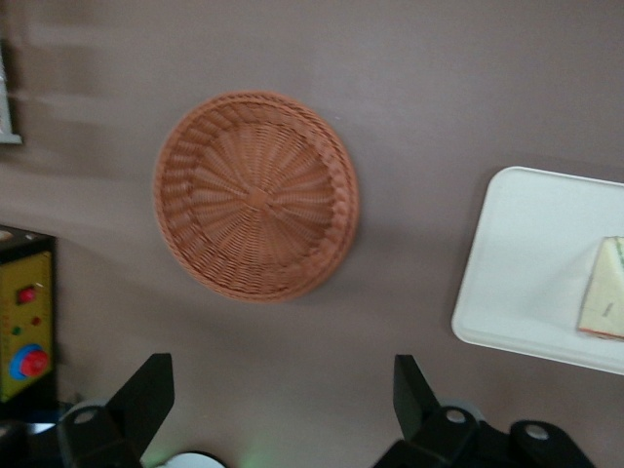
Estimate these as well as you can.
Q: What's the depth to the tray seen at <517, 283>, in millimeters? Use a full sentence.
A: Measured from the camera, the tray seen at <517, 283> is 544 millimeters away.
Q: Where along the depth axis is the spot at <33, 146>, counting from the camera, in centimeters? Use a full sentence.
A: The spot at <33, 146> lies at roughly 61.2 centimeters from the camera.
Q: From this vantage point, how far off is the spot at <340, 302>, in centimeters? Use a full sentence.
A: The estimated depth of the spot at <340, 302> from the camera is 59.3 centimeters.
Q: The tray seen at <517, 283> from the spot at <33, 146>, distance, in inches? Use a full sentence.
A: The actual distance between the tray seen at <517, 283> and the spot at <33, 146> is close to 30.8 inches.
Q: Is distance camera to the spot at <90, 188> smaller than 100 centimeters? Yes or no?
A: Yes
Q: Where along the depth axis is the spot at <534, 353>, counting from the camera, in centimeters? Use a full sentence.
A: The spot at <534, 353> appears at a camera distance of 56.4 centimeters.
